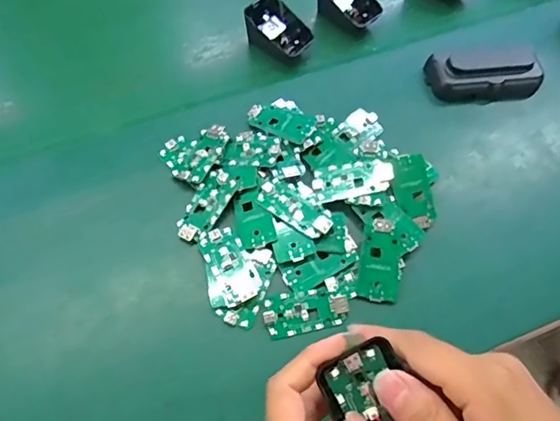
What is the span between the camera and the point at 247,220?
1.327ft

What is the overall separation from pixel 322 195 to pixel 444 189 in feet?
0.48

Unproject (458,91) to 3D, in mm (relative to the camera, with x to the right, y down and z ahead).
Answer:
(171, -114, 481)

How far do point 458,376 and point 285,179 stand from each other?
8.75 inches

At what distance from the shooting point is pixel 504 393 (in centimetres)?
23.0

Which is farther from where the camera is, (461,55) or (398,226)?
(461,55)

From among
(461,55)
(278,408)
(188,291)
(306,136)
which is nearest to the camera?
(278,408)

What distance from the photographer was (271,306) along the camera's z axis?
380 millimetres

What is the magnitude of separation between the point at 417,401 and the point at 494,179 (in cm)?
28.2

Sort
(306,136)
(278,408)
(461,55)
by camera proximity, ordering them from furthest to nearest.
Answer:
(461,55) → (306,136) → (278,408)

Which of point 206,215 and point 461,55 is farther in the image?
point 461,55

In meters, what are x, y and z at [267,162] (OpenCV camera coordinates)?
(-0.011, -0.041, 0.422)

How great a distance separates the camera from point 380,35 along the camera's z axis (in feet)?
1.81

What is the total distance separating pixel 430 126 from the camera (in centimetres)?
48.3

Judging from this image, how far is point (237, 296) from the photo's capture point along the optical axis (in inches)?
14.84

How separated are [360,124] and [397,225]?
0.11 meters

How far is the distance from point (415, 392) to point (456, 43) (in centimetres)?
37.3

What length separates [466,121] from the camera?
18.44 inches

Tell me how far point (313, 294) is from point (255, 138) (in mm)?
147

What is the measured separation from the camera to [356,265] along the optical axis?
0.40 metres

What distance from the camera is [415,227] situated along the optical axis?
1.340ft

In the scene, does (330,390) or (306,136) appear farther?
(306,136)

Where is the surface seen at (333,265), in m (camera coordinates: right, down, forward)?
(0.043, 0.044, 0.398)
